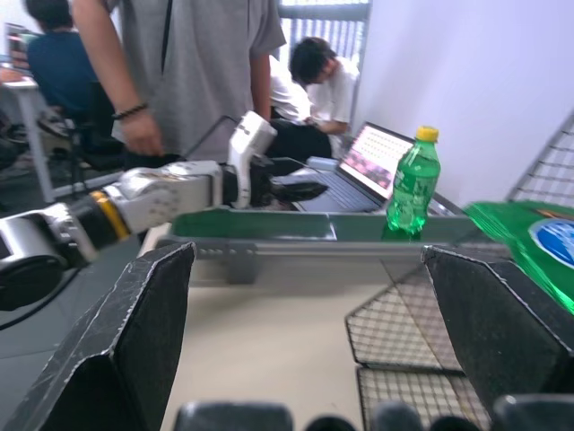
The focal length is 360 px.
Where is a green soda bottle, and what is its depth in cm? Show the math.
Location: (419, 165)
Edge pixels: (403, 230), (429, 127)
Size in the image = √((429 − 403)² + (230 − 127)²) = 106 px
Physical size ≈ 15.4 cm
Distance = focal length × physical size ÷ size in the image = 360 × 15.4 ÷ 106 = 52.3 cm
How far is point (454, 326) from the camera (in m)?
0.087
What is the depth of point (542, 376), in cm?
6.1
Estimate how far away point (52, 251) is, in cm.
31.4
